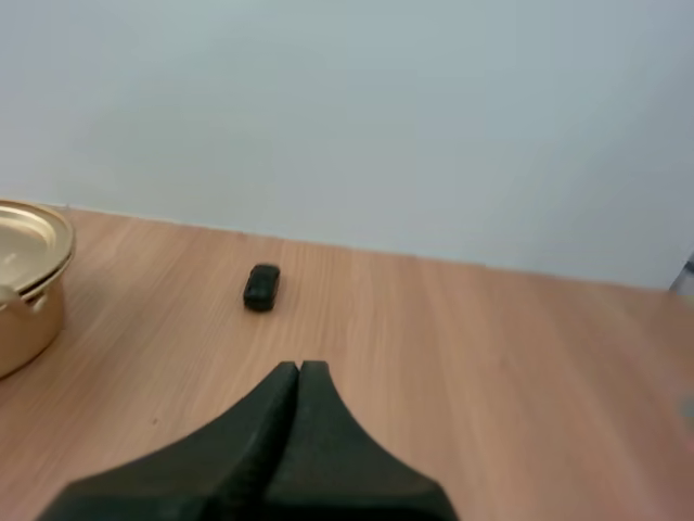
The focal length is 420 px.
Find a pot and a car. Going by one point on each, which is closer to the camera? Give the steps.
Pot: pixel (26, 277), depth ≈ 26.3 cm
Car: pixel (261, 287), depth ≈ 38.2 cm
Compare the depths: 26.3 < 38.2
Closer to the camera: pot
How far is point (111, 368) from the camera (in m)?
0.302
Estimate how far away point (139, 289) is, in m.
0.385
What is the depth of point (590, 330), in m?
0.431
